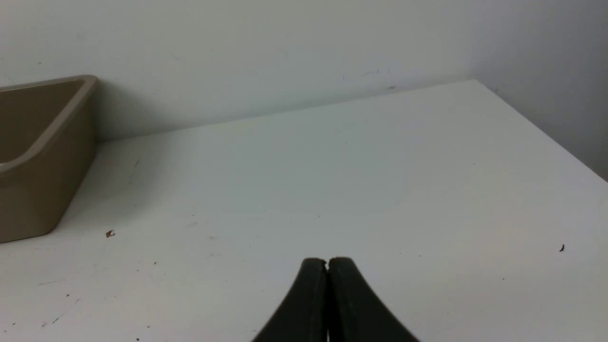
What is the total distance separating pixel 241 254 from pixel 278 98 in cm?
28.1

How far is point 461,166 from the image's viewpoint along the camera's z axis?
43.7 cm

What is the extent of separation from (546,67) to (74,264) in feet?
2.090

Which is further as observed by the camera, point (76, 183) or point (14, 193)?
point (76, 183)

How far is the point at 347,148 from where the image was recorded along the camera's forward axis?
493 millimetres

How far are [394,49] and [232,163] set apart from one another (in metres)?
0.264

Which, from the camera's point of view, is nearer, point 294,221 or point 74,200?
point 294,221

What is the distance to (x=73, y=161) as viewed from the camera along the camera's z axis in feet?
1.535

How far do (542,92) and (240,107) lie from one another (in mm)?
442

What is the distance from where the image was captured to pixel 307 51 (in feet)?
1.822

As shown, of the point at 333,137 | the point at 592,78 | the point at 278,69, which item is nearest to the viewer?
the point at 333,137

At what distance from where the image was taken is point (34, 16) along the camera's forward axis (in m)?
0.487

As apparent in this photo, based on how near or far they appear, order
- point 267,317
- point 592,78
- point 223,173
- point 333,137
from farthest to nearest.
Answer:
point 592,78 > point 333,137 > point 223,173 > point 267,317

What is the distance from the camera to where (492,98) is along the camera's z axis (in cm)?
55.7

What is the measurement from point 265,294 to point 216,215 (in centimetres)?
11.7

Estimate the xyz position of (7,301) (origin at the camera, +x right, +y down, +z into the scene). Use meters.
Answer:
(-0.250, 0.101, 0.352)

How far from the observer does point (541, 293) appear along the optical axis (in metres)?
0.301

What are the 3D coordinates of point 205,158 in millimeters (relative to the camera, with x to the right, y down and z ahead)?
(-128, -24, 512)

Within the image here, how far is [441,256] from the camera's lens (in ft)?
1.115

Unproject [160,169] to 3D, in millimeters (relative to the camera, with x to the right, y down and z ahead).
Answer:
(-177, -10, 501)

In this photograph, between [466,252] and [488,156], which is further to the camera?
[488,156]

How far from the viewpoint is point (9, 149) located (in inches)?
21.42

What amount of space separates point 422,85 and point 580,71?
237 millimetres
